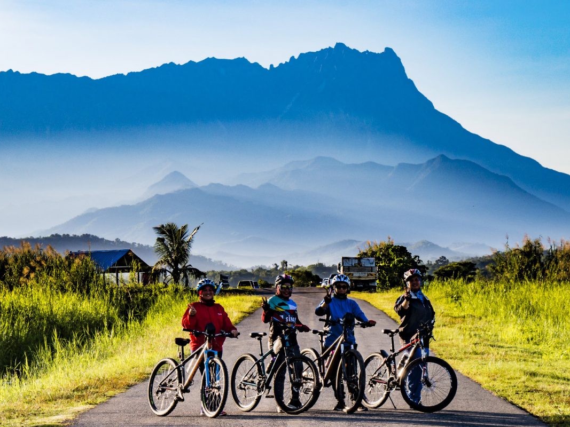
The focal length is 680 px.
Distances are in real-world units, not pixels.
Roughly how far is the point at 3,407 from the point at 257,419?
13.6 feet

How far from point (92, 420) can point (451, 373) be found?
16.8ft

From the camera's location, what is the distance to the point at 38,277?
2688 cm

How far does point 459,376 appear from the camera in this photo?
13647mm

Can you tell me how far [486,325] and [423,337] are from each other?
1340cm

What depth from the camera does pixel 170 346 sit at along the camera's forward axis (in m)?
17.3

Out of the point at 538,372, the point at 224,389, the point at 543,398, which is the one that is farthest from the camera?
the point at 538,372

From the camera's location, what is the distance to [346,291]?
426 inches

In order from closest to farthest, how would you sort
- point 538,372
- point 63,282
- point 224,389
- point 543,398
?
point 224,389, point 543,398, point 538,372, point 63,282

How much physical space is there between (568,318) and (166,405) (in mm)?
15153

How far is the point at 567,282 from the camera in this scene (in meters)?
25.3

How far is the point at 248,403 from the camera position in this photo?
1007 centimetres

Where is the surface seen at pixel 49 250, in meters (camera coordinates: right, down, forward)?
(-10.37, 1.64, 29.59)

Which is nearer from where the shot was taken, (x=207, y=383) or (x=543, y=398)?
(x=207, y=383)

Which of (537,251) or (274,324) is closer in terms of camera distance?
(274,324)

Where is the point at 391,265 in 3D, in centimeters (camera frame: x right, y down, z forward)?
(782, 378, 4979)

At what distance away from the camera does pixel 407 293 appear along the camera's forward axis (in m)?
10.6

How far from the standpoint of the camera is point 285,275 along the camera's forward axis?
34.3ft

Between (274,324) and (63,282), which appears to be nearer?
(274,324)

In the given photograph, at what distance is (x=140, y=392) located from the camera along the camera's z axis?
38.8ft

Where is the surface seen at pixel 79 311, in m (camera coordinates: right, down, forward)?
(-6.93, 3.32, 22.62)

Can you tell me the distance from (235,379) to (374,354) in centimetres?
218

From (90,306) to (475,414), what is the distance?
16.9 meters
